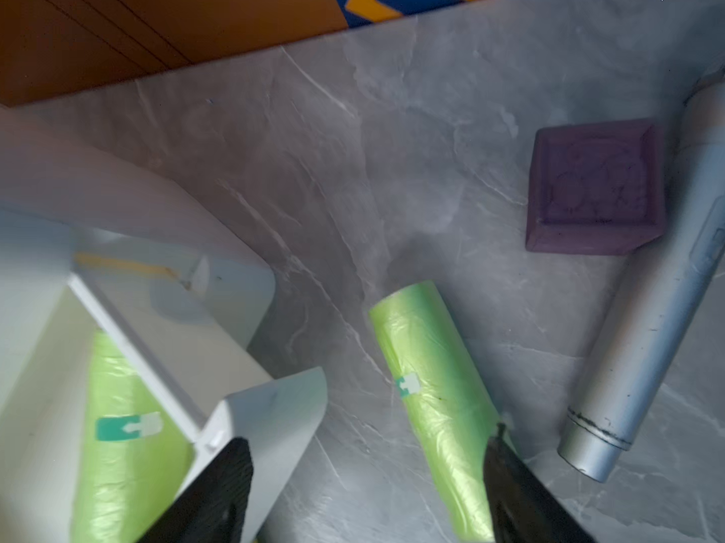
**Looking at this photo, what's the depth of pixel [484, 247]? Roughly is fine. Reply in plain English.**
From where the picture was taken, pixel [484, 247] is about 24cm away.

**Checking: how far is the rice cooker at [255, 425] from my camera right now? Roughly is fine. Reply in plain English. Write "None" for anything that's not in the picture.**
None

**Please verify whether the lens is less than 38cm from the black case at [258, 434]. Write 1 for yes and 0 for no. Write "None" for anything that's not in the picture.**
None

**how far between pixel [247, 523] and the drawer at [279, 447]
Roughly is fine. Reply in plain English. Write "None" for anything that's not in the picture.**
distance from pixel [247, 523] to the drawer at [279, 447] is roughly 5cm

